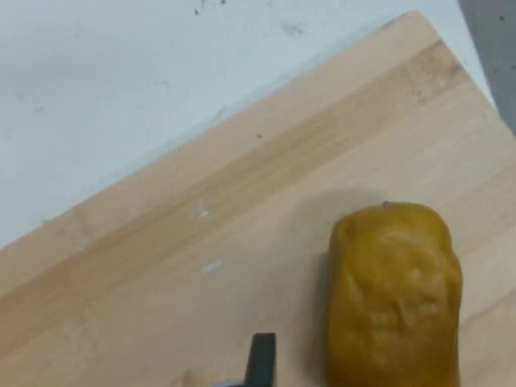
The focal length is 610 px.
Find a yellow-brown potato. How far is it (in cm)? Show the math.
Position in the image: (393, 316)
Edge pixels: (326, 318), (459, 322)
Span in the image = √((459 − 326)² + (322 − 318)²) = 133 px
Actual span ≈ 5.2 cm
Depth = focal length × actual span / span in the image = 610 × 5.2 / 133 = 23.8 cm
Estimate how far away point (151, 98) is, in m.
0.311
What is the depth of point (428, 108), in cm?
30.5
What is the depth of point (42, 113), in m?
0.305
